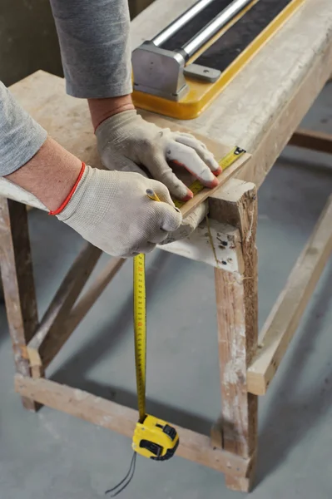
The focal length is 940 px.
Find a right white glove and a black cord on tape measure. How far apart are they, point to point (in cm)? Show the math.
Right white glove: at (120, 211), depth ≈ 130.5 cm
Black cord on tape measure: at (125, 479), depth ≈ 177.9 cm
Difference across the image ≈ 49.0 cm
Depth difference = 177.9 − 130.5 = 47.4 cm
Straight-line distance = √(difference across the image² + depth difference²) = √(49.0² + 47.4²) = 68.2 cm
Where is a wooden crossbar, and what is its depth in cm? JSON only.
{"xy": [125, 422], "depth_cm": 177.9}
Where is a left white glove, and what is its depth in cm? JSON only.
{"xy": [154, 151], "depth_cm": 139.9}
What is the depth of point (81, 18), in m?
1.411
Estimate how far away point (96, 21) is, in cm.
141.1
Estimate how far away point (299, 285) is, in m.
1.776
